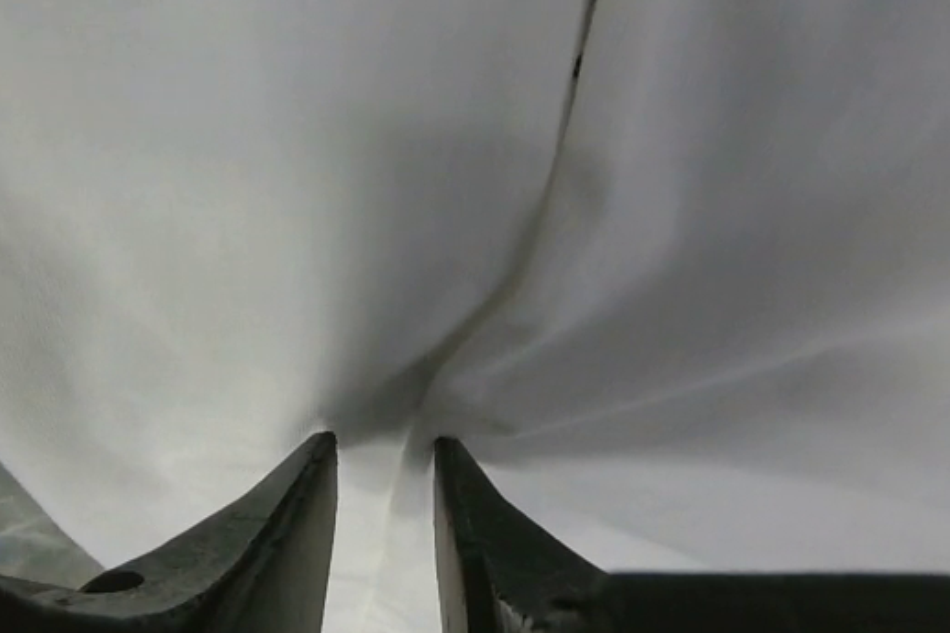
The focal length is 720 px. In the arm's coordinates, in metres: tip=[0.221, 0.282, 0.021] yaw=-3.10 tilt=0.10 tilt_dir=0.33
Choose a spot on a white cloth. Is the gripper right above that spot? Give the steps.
White cloth: pixel (187, 197)
Where the gripper would land: (385, 433)
Error right in the image ≈ -0.030 m
Error up in the image ≈ 0.057 m
Image right, in the arm's axes = (cos(yaw), sin(yaw)) = (cos(-3.10), sin(-3.10)) = (-0.999, -0.042)
Image up, in the arm's axes = (-sin(yaw), cos(yaw)) = (0.042, -0.999)
Move = error right · image right + error up · image up = -0.030 · (-0.999, -0.042) + 0.057 · (0.042, -0.999) = (0.032, -0.056) m
Target = tip + move = (0.221, 0.282) + (0.032, -0.056) = (0.253, 0.226) m
Length of the move = √(0.032² + (-0.056)²) = 0.064 m
Lined up (within 0.02 m)? 0.064 ≥ 0.02, so no
